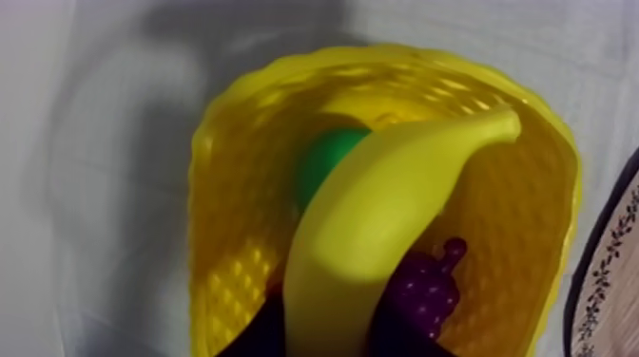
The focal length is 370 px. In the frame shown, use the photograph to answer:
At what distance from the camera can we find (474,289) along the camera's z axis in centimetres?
22.3

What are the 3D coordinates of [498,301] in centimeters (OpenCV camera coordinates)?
(11.0, 7.3, 19.8)

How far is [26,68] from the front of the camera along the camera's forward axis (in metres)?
0.270

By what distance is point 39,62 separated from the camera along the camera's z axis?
0.930ft

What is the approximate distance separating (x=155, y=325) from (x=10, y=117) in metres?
0.261

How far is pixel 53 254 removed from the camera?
33.3 cm

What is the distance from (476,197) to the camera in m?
0.224

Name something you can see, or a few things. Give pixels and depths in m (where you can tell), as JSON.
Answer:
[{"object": "banana", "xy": [379, 209]}, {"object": "yellow basket", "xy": [537, 228], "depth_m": 0.171}, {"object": "pear", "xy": [324, 161]}]

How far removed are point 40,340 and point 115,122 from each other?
0.364m

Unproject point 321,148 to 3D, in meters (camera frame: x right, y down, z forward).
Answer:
(0.002, -0.019, 0.212)

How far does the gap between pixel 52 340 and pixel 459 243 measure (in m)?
0.513

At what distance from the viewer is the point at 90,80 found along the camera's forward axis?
28.6 centimetres

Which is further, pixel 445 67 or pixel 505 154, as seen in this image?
pixel 505 154

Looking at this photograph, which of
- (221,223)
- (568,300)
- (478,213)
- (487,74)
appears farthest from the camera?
(568,300)

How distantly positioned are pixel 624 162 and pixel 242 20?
34.4 centimetres

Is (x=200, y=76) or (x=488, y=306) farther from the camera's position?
(x=200, y=76)

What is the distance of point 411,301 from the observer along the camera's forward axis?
0.225 m

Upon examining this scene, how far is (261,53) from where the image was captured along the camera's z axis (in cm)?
26.3
